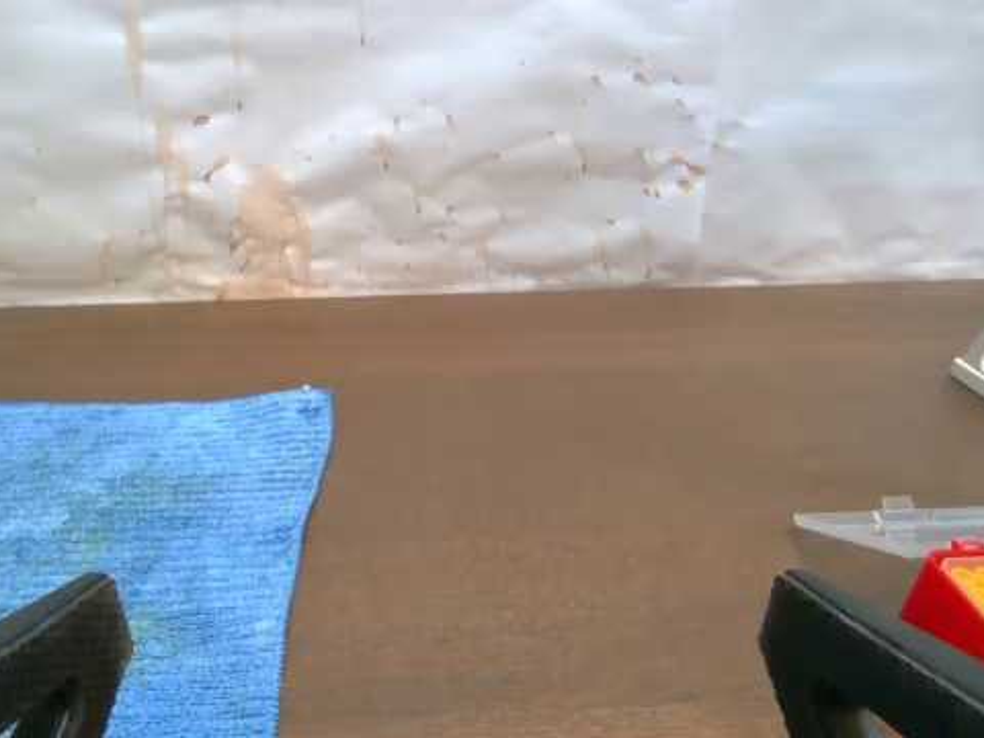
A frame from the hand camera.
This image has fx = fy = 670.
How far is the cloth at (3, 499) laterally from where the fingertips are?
255 millimeters to the left
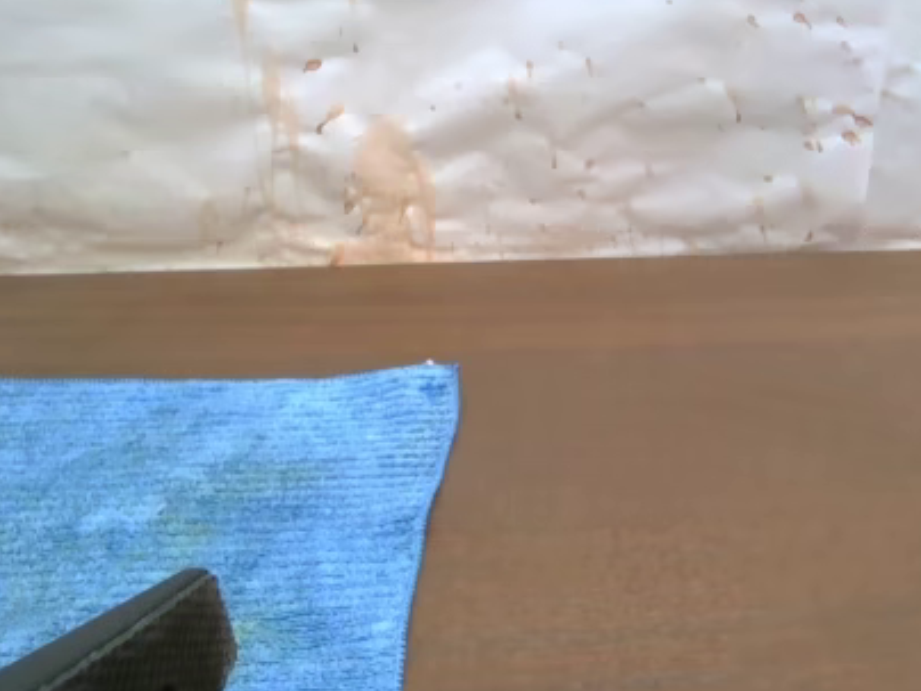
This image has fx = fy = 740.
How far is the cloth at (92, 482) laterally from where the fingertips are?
257 millimeters to the left
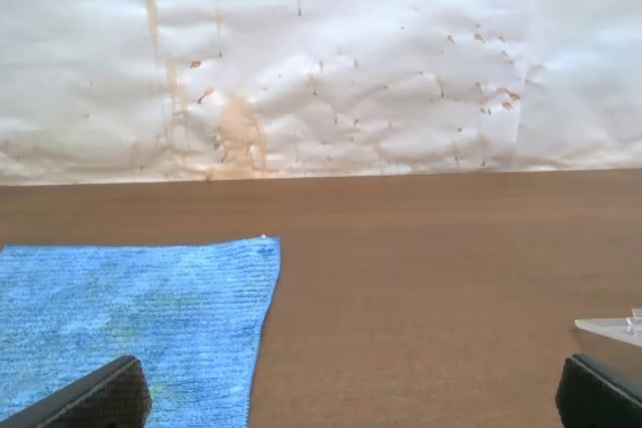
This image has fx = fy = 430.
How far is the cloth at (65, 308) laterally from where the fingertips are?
257 millimeters to the left
